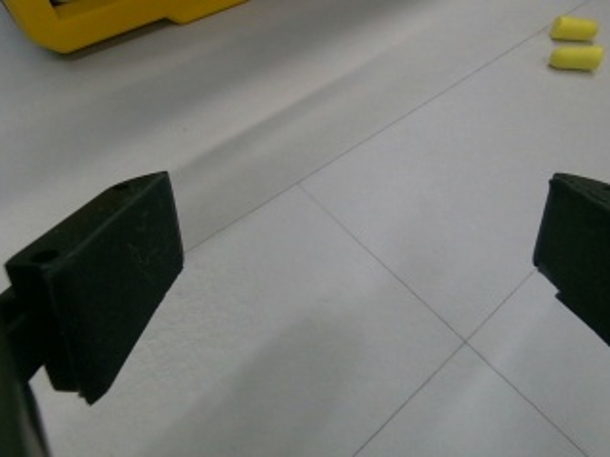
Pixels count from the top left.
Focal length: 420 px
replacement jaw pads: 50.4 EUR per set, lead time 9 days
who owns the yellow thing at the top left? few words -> Can't tell from the photo.
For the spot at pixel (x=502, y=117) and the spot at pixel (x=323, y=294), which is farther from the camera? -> the spot at pixel (x=502, y=117)
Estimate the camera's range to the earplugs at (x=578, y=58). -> approximately 21.6 centimetres
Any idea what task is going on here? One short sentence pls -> The jaws are open and empty over a pale surface, perhaps ahead of a pick, but the exact task isn't clear.
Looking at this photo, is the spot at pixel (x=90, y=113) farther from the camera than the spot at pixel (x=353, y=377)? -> yes
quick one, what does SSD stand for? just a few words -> Solid-state drive
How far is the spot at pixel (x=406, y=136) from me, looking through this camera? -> approximately 19.5 centimetres
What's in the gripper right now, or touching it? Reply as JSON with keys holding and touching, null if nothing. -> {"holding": null, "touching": null}
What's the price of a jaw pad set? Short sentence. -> A set of replacement jaw pads costs 50.4 EUR.
